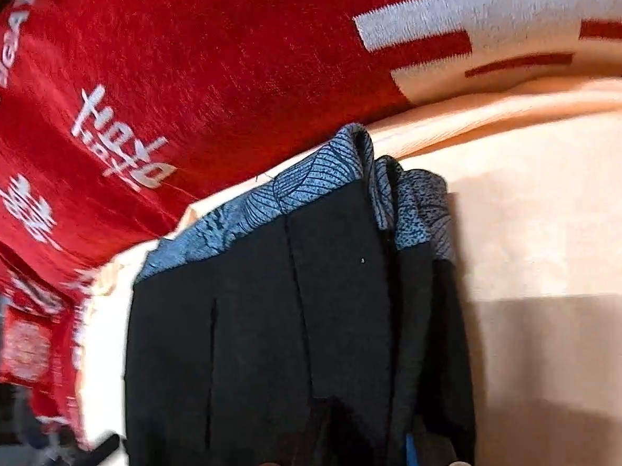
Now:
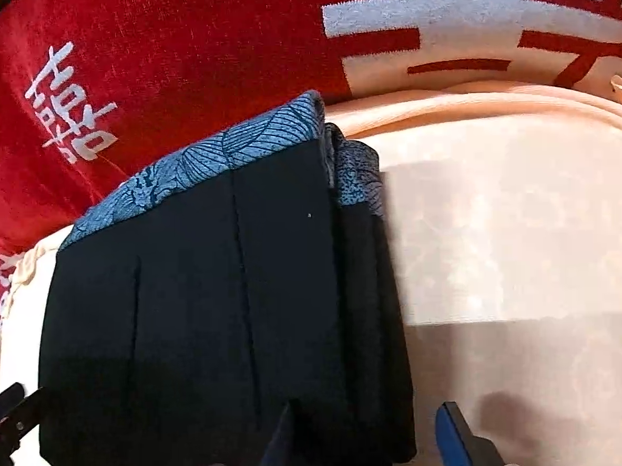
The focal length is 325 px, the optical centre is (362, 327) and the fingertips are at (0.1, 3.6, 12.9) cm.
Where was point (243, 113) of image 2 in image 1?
[295, 139]
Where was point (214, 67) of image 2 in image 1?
[255, 96]
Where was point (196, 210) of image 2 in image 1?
[259, 252]
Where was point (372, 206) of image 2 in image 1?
[437, 246]
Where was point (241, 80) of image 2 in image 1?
[286, 106]
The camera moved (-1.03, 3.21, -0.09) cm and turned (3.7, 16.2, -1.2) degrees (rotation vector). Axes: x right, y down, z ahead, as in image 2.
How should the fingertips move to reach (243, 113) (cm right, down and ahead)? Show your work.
In image 1: (295, 139)
Lens distortion: too large to triangulate
Estimated depth ≈ 19.5 cm
Right of the camera ≈ -9.1 cm
Down from the camera ≈ -16.2 cm
Offset = (right, down, depth) − fingertips = (-9.1, -16.2, 19.5) − (0.1, 3.6, 12.9) = (-9.2, -19.8, 6.6) cm
Between the fingers? no
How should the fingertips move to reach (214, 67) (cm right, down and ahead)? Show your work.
In image 1: (255, 96)
Lens distortion: too large to triangulate
Estimated depth ≈ 14.4 cm
Right of the camera ≈ -9.7 cm
Down from the camera ≈ -17.0 cm
Offset = (right, down, depth) − fingertips = (-9.7, -17.0, 14.4) − (0.1, 3.6, 12.9) = (-9.8, -20.6, 1.5) cm
Between the fingers? no
